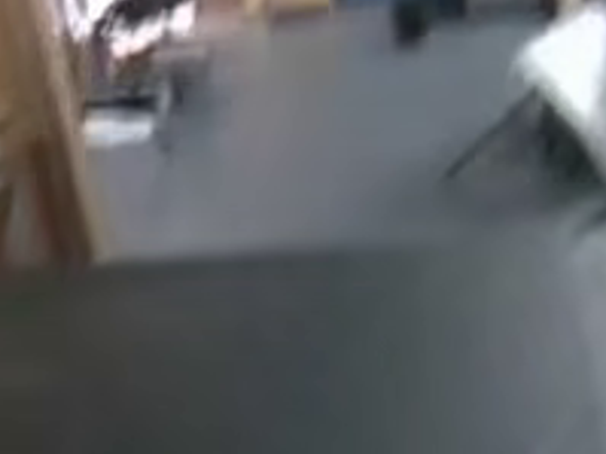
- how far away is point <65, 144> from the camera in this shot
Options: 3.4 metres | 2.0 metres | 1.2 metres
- 1.2 metres
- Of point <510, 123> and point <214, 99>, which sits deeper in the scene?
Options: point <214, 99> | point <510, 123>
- point <214, 99>
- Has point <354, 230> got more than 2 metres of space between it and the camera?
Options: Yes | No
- Yes
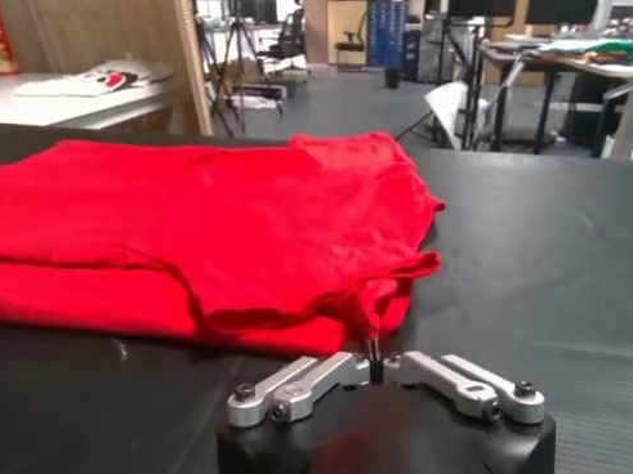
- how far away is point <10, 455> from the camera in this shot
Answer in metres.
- 0.2 metres
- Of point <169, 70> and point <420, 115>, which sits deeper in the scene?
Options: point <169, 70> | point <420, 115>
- point <420, 115>
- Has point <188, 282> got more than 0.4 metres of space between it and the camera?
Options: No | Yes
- No
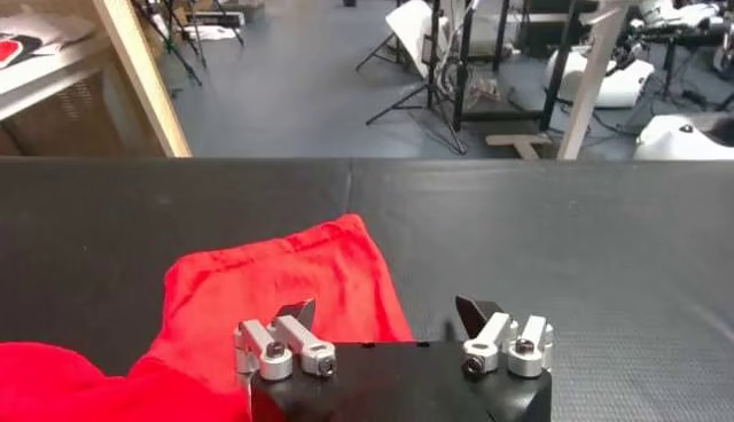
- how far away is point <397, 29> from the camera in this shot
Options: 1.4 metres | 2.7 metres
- 2.7 metres
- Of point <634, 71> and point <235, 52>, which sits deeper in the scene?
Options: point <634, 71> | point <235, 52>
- point <235, 52>
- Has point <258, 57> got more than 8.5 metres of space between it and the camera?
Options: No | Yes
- No
